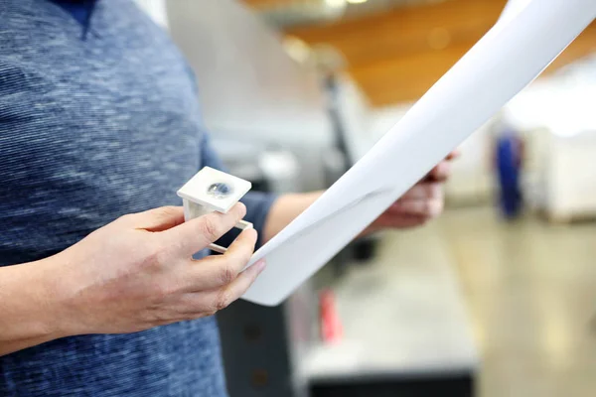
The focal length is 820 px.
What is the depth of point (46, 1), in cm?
74.0
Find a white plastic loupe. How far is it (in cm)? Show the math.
Position in the image: (213, 197)
Endpoints: (180, 188), (251, 223)
Size in pixels = sqrt((251 - 180)^2 + (223 - 188)^2) = 79 px
True size ≈ 6.2 cm
Depth = focal length * true size / size in pixels = 820 * 6.2 / 79 = 64.4 cm
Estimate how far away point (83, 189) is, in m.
0.712
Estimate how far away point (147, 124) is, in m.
0.769
